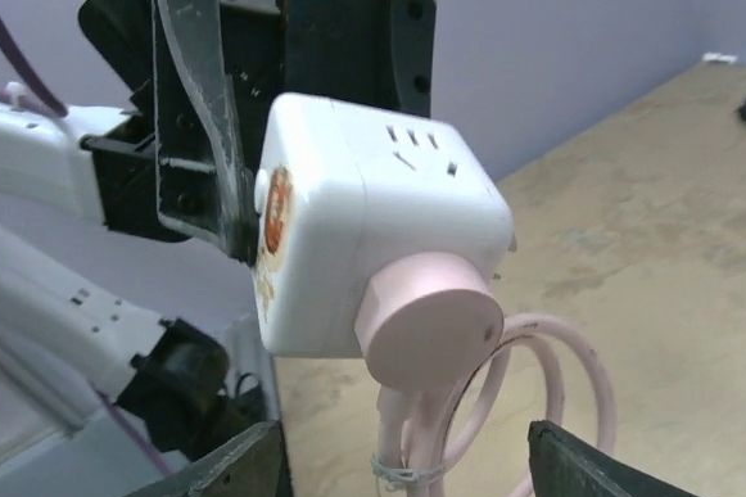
Q1. Ignoring left-right and up-down, how far ahead of the fingers along the approach axis is the pink plug @ (430, 317) in meters?
A1. 0.008 meters

